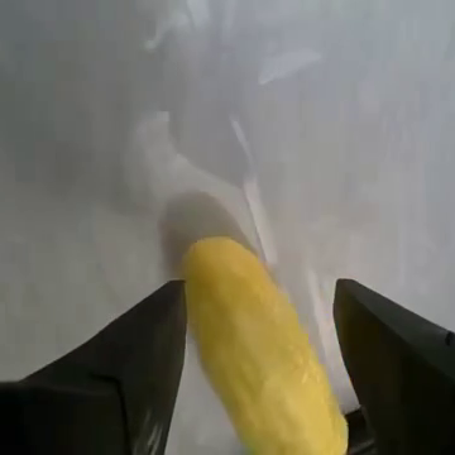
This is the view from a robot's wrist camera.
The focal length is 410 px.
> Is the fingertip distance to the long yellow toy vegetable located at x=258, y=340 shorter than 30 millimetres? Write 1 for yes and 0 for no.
1
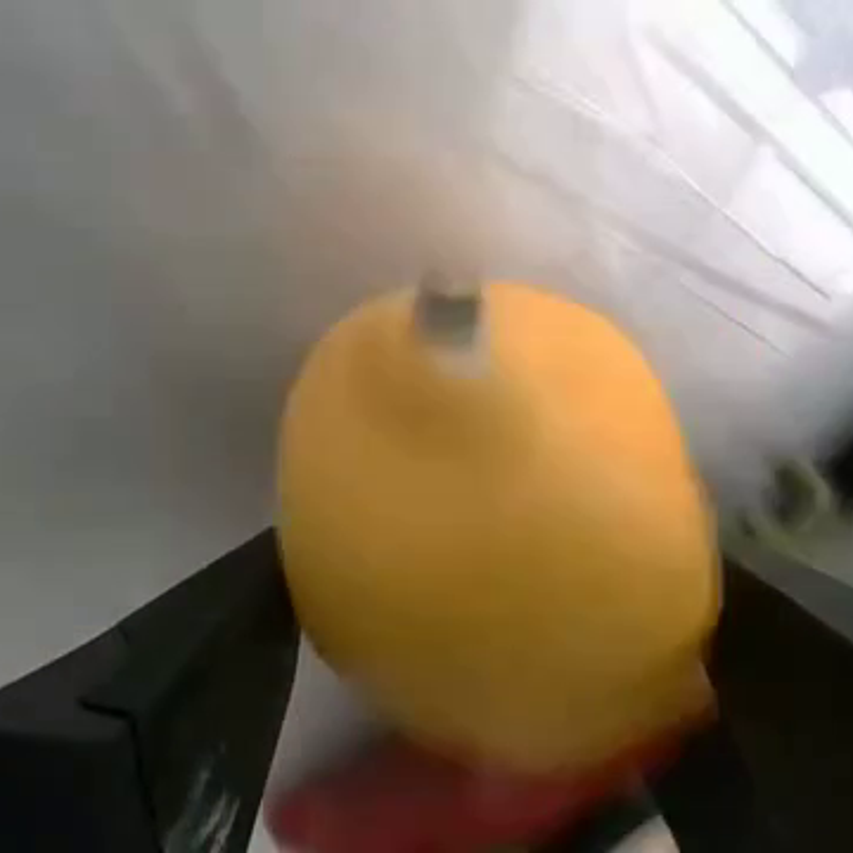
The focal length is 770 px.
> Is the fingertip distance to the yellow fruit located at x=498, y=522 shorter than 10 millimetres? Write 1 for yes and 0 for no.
0
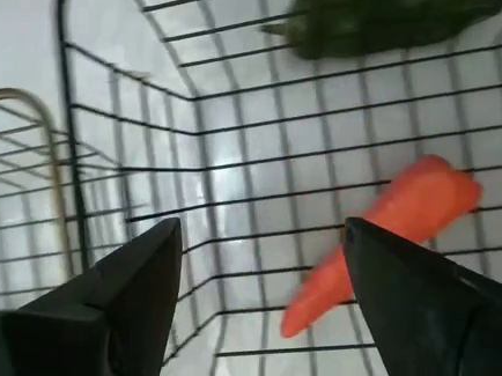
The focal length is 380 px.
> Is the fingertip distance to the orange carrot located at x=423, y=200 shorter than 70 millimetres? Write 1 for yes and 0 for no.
0
